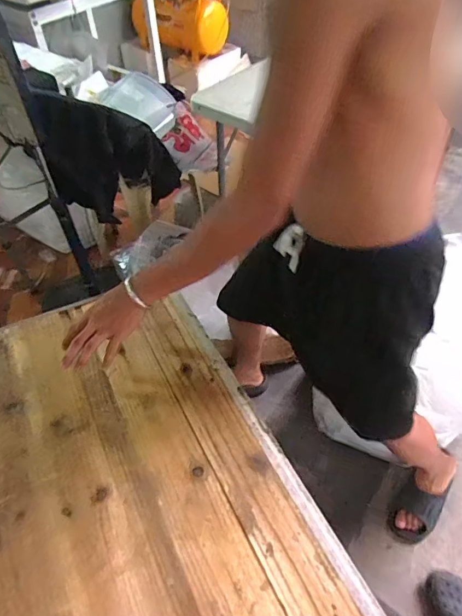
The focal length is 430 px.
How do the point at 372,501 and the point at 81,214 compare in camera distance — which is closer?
the point at 372,501

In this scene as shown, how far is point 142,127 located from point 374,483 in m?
1.260

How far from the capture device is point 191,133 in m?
1.532

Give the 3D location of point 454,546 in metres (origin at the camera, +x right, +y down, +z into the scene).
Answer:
(0.604, 0.645, 1.157)

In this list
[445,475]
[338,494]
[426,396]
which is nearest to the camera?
[426,396]

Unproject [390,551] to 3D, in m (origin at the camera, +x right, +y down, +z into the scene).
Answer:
(0.430, 0.659, 1.159)

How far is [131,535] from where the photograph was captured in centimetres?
56.3

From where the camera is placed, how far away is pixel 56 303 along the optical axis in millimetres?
1912

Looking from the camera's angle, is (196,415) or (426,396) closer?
(196,415)

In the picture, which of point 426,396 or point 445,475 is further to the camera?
point 445,475

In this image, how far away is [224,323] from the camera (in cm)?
124.6

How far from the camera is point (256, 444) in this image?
646 mm

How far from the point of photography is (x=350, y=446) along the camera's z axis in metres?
1.329

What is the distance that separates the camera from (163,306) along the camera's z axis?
834mm

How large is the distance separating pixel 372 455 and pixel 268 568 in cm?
86.8

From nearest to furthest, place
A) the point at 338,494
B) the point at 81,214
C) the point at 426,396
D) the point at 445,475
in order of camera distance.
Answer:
1. the point at 426,396
2. the point at 445,475
3. the point at 338,494
4. the point at 81,214

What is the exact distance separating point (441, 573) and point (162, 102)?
157.6 centimetres

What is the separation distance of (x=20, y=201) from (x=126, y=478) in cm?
155.8

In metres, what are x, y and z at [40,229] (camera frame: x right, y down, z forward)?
(-0.833, -0.343, 1.867)

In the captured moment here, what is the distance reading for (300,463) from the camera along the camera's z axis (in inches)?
52.40

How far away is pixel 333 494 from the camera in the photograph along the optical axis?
1.273 meters

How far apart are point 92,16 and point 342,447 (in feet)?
8.305

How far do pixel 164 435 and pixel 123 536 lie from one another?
14.8 centimetres
